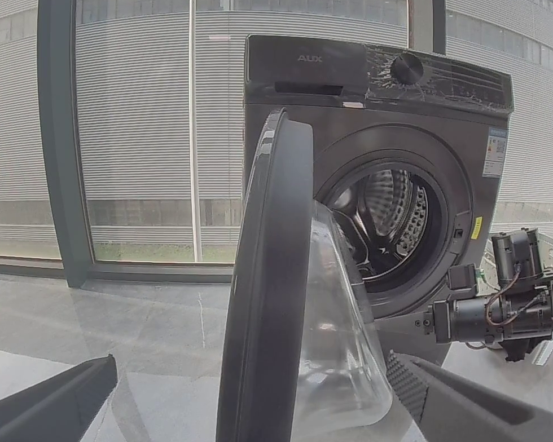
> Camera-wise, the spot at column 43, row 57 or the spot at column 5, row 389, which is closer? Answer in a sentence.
Between the spot at column 43, row 57 and the spot at column 5, row 389, the one that comes first in depth is the spot at column 5, row 389.
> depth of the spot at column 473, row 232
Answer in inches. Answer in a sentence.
The spot at column 473, row 232 sits 24.2 in from the camera.
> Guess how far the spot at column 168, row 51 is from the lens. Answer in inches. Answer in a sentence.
The image puts the spot at column 168, row 51 at a depth of 38.0 in.
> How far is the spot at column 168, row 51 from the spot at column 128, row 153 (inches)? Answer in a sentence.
The 3D distance between the spot at column 168, row 51 and the spot at column 128, row 153 comes to 17.3 in.
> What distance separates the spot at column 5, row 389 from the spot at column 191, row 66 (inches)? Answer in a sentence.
As the crow flies, the spot at column 5, row 389 to the spot at column 191, row 66 is 49.1 in.
